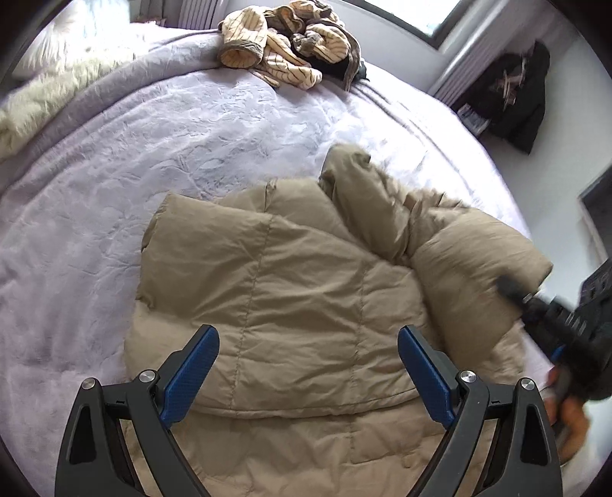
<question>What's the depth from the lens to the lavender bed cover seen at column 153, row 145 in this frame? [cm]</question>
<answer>26</answer>
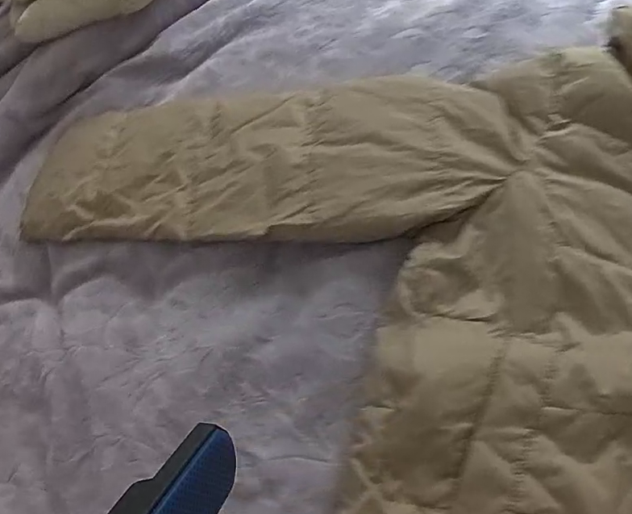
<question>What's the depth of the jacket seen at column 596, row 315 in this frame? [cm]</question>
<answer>28</answer>
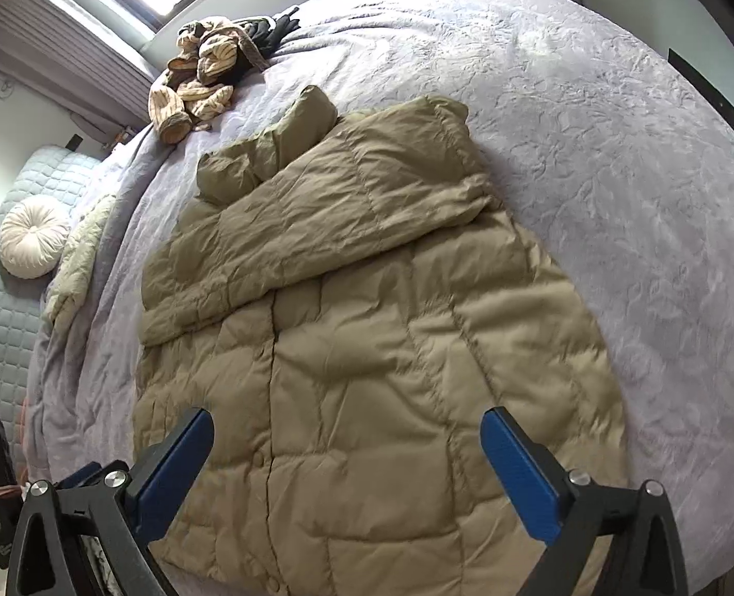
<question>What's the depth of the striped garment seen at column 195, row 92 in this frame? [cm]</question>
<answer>67</answer>
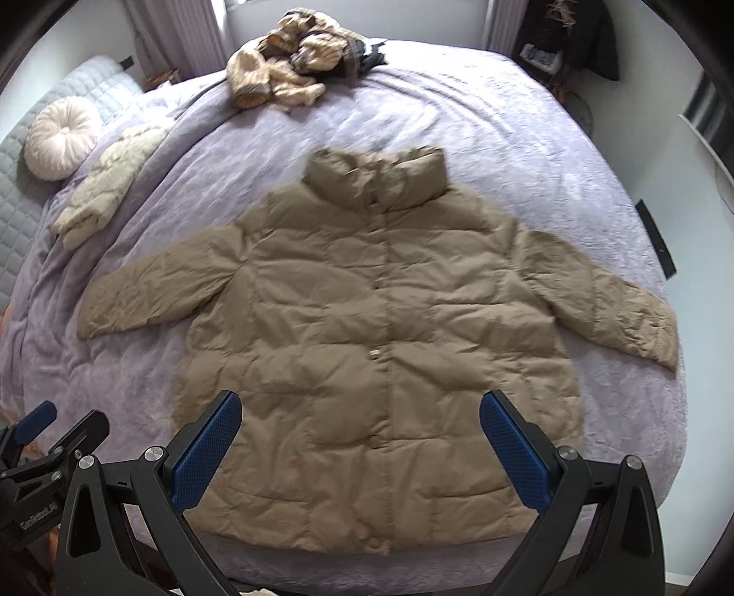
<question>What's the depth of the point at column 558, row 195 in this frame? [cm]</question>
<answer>46</answer>
